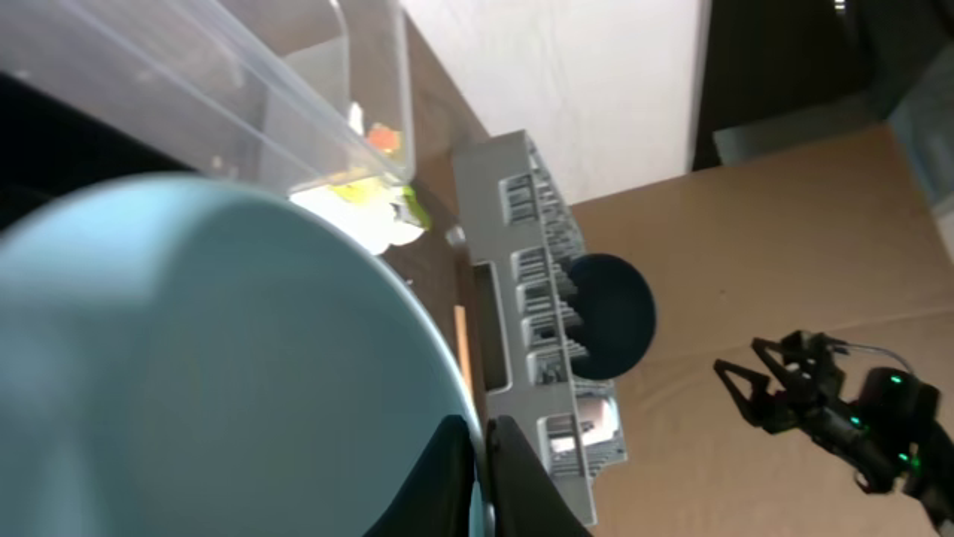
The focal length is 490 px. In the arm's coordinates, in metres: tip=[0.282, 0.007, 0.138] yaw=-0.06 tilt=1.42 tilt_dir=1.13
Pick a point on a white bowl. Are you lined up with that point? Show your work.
White bowl: pixel (233, 385)
Spot straight below the gripper: (125, 489)
Gap right in the picture ≈ 0.000 m
Gap up in the picture ≈ 0.024 m
Picture right, in the arm's axes = (cos(yaw), sin(yaw)) = (cos(-0.06), sin(-0.06)) = (0.998, -0.060)
Picture up, in the arm's axes = (-sin(yaw), cos(yaw)) = (0.060, 0.998)
Move = gap right · picture right + gap up · picture up = 0.000 · (0.998, -0.060) + 0.024 · (0.060, 0.998) = (0.001, 0.024) m
New position = tip + move = (0.282, 0.007) + (0.001, 0.024) = (0.283, 0.031) m
Length of the move = √(0.001² + 0.024²) = 0.024 m
Lined up (within 0.02 m)? 0.024 ≥ 0.02, so no
